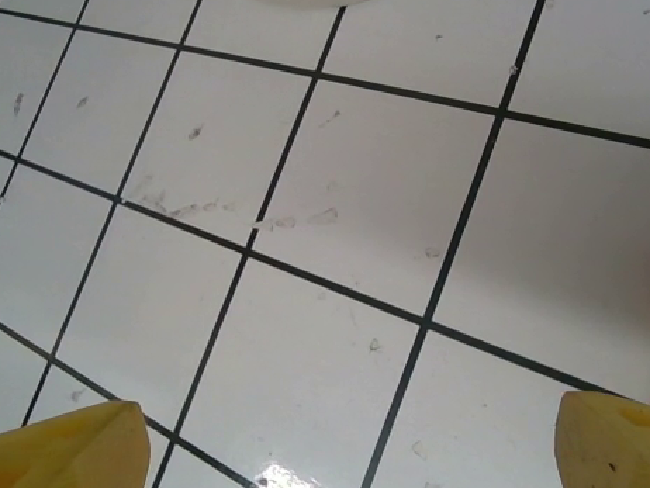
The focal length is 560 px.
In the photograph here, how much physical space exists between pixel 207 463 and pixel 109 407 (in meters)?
0.20

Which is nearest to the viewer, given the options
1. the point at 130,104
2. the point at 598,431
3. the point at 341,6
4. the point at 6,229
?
the point at 598,431

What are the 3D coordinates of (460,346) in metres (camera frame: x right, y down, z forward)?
(0.057, 0.043, 0.234)

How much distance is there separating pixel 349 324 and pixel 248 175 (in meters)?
0.10

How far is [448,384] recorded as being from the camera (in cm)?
23.4

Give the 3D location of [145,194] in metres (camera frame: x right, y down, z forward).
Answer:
(-0.104, -0.029, 0.322)

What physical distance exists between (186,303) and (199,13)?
0.576 feet

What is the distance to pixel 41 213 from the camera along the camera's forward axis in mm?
355

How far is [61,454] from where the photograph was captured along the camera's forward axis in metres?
0.07

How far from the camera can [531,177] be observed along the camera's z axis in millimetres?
235

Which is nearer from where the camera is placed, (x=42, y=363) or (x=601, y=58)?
(x=601, y=58)

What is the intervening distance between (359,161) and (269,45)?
92mm

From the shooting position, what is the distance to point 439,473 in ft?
0.75

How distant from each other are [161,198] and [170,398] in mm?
109

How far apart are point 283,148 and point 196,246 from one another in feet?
0.23

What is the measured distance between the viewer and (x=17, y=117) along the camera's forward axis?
385 mm

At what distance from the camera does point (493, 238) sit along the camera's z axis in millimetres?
237

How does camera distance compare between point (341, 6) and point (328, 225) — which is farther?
point (341, 6)

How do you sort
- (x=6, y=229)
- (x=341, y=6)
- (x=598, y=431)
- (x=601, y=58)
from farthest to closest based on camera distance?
(x=6, y=229), (x=341, y=6), (x=601, y=58), (x=598, y=431)

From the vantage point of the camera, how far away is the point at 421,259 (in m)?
0.25

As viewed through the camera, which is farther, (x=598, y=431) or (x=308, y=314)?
(x=308, y=314)

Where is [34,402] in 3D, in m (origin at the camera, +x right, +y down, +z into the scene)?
(-0.168, 0.092, 0.327)

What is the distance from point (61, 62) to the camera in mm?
379
